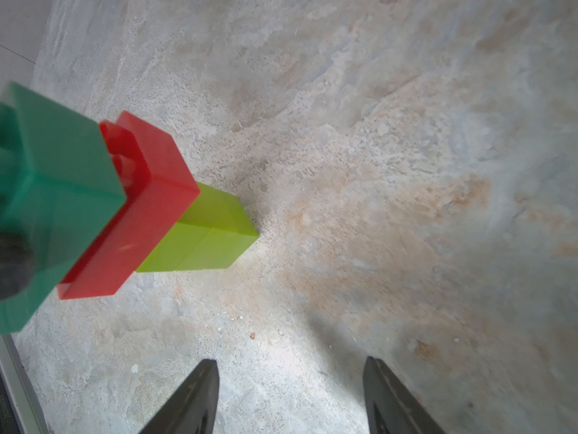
Does point (81, 336) appear closer to the camera than point (353, 63) in this picture? True or false?
=> false
Hey, which is nearer the camera, point (35, 381) or point (158, 208)?
=> point (158, 208)
Point (439, 256) is how far from the camera? Round it.
=> 0.10 metres
What's the range from the camera to point (237, 93)? Round it.
=> 0.17 metres
How far is point (258, 259) from me, looking through this camera? Round it.
=> 0.14 metres
